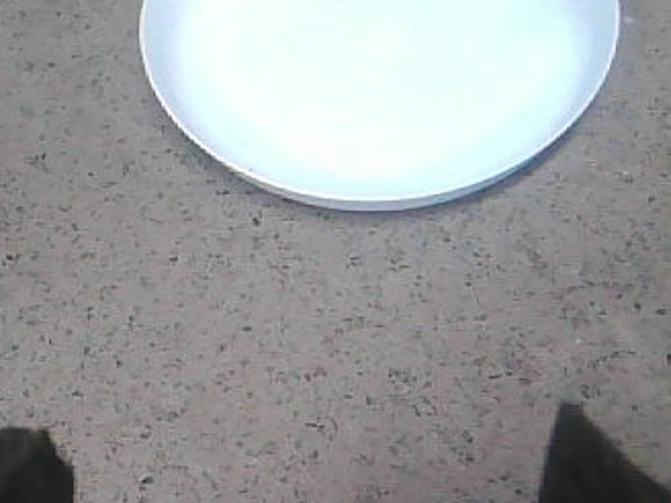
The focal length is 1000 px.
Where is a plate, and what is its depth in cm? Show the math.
Position in the image: (379, 23)
Opposite edges: (141, 53), (615, 6)
Apparent size = √((615 − 141)² + (53 − 6)²) = 476 px
True size ≈ 18.2 cm
Distance from the camera = focal length × true size ÷ apparent size = 1000 × 18.2 ÷ 476 = 38.2 cm
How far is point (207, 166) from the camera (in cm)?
37.9
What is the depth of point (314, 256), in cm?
35.6
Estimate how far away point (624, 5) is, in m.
0.406
